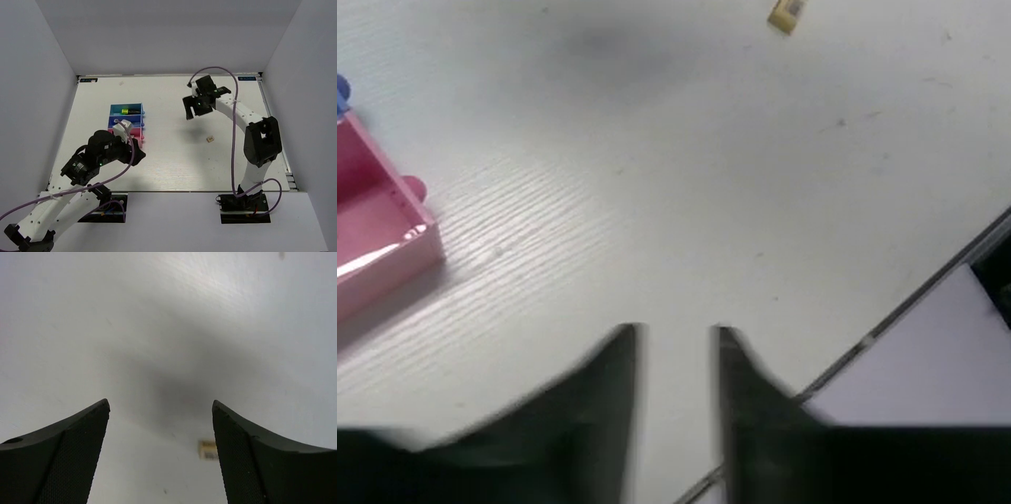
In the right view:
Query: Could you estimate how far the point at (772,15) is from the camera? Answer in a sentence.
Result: The camera is 486 mm from the point at (772,15).
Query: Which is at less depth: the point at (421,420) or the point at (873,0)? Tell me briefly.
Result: Going with the point at (421,420).
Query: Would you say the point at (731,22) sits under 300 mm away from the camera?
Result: No
